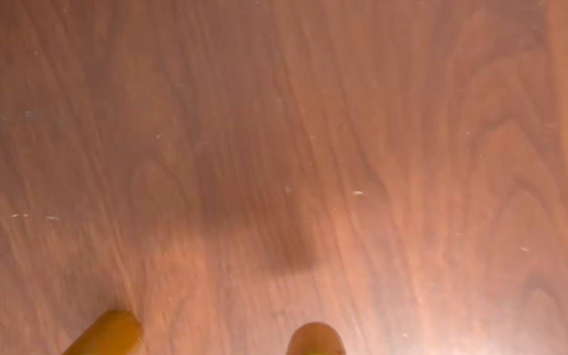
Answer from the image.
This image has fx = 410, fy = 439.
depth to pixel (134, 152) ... 6.2 inches.
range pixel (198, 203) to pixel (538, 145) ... 5.2 inches.
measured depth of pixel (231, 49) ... 6.1 inches.
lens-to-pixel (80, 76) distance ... 6.2 inches.
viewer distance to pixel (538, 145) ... 6.0 inches.
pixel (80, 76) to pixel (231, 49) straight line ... 2.2 inches.
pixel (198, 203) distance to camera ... 6.3 inches.
